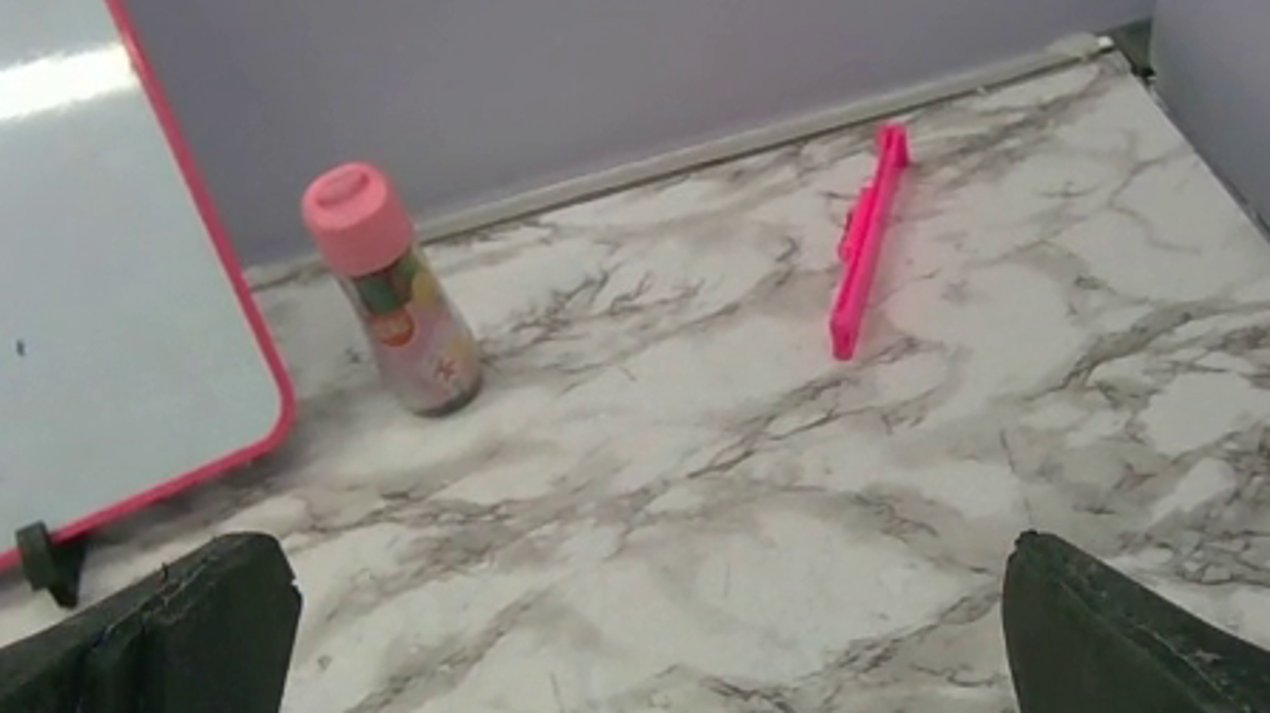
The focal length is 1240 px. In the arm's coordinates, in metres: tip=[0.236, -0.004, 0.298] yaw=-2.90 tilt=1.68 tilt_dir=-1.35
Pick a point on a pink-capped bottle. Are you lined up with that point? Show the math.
Pink-capped bottle: at (356, 220)
Spot straight below the gripper: below the image
Offset right in the image ≈ -0.180 m
Offset up in the image ≈ 0.350 m
Image right, in the arm's axes = (cos(yaw), sin(yaw)) = (cos(-2.90), sin(-2.90)) = (-0.971, -0.239)
Image up, in the arm's axes = (-sin(yaw), cos(yaw)) = (0.239, -0.971)
Move = offset right · image right + offset up · image up = -0.180 · (-0.971, -0.239) + 0.350 · (0.239, -0.971) = (0.258, -0.297) m
Goal = tip + move = (0.236, -0.004) + (0.258, -0.297) = (0.494, -0.301) m
Length of the move = √(0.258² + (-0.297)²) = 0.393 m
Lined up (within 0.02 m)? 0.393 ≥ 0.02, so no
